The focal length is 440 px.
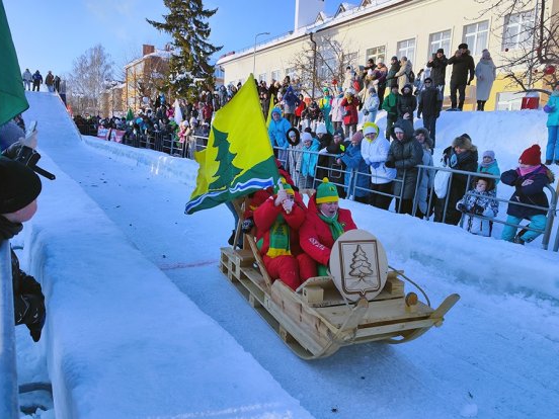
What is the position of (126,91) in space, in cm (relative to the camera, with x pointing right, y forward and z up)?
(-1787, 5044, 1372)

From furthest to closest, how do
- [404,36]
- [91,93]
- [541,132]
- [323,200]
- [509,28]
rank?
[91,93] > [404,36] > [509,28] > [541,132] > [323,200]

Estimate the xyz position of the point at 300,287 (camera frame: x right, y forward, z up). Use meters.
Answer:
(0.14, 2.94, -0.53)

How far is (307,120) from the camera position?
14.0 meters

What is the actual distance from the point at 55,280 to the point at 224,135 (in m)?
2.20

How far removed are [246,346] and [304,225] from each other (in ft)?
3.35

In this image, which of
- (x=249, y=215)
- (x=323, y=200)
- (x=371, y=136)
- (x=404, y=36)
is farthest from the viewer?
(x=404, y=36)

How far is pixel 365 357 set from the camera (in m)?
3.05

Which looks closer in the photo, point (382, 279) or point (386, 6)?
point (382, 279)

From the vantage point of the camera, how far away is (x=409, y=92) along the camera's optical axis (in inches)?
419

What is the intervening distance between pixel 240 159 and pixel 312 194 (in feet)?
2.47

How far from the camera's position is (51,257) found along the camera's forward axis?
300 cm

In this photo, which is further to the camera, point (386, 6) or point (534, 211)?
point (386, 6)

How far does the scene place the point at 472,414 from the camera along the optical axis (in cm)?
253

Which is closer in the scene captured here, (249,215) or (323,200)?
(323,200)

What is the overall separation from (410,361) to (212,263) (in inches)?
101

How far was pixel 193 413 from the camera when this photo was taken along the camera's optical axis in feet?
5.07

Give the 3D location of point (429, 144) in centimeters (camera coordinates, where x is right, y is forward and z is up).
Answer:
(242, 704, 105)

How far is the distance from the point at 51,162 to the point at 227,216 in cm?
466

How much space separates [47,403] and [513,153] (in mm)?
11063

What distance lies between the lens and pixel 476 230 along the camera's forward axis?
219 inches

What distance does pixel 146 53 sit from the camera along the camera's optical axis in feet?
180

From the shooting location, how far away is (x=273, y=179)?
3670mm
